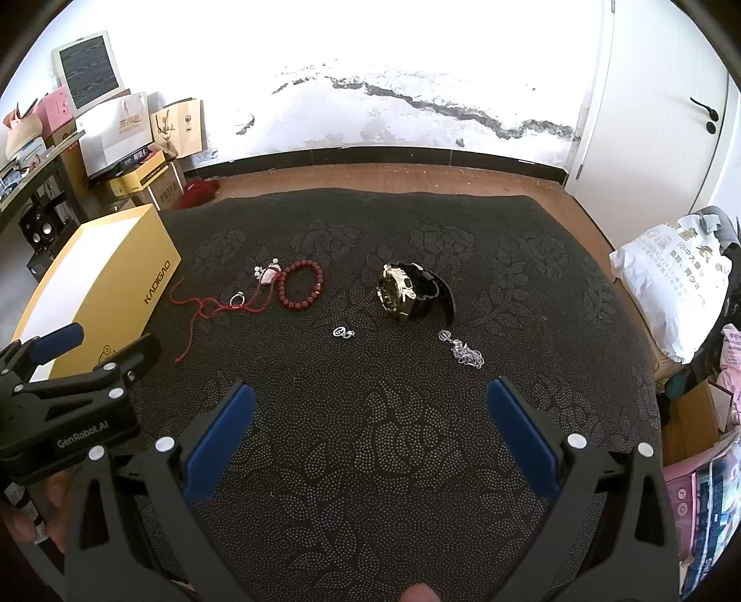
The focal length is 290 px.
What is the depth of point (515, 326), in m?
0.28
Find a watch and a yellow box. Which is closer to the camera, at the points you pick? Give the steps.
Watch: pixel (407, 289), depth ~ 26.5 cm
Yellow box: pixel (153, 168), depth ~ 96.8 cm
Depths: 26.5 < 96.8
Closer to the camera: watch
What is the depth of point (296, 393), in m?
0.24
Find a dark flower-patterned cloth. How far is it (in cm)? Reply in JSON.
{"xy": [371, 477], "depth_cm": 19.7}
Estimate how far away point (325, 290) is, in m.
0.32
